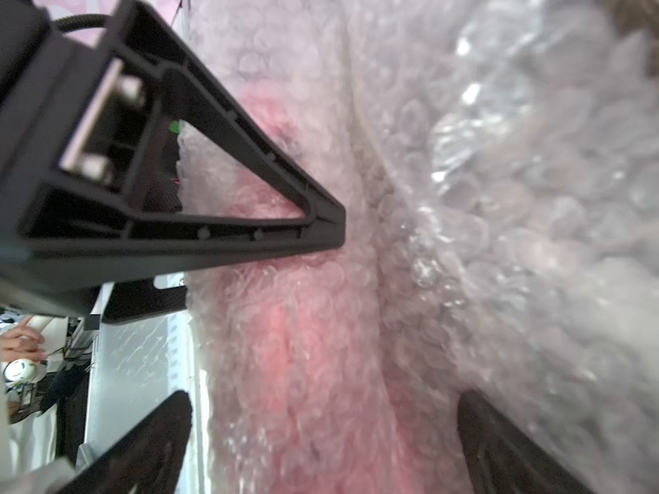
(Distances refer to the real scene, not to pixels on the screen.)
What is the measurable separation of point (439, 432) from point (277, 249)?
8.8cm

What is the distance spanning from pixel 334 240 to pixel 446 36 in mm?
101

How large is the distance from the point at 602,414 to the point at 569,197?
0.059m

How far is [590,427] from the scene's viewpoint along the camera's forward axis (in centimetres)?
7.9

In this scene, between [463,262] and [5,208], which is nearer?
[5,208]

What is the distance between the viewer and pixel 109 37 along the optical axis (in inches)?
2.57

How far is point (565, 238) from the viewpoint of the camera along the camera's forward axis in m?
0.088

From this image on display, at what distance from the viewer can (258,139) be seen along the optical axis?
91mm

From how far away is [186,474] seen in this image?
0.229 meters

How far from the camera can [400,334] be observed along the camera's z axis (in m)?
0.120

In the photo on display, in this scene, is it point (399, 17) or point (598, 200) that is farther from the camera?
point (399, 17)

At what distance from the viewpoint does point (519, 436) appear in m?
0.073

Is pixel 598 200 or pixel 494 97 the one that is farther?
pixel 494 97

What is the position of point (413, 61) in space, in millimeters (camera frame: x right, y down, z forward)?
(40, -83, 133)

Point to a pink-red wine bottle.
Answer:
(302, 385)

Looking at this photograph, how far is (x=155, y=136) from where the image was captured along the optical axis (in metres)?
0.074

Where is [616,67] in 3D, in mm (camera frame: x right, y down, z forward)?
(86, -50, 85)

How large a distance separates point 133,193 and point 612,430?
0.454 ft
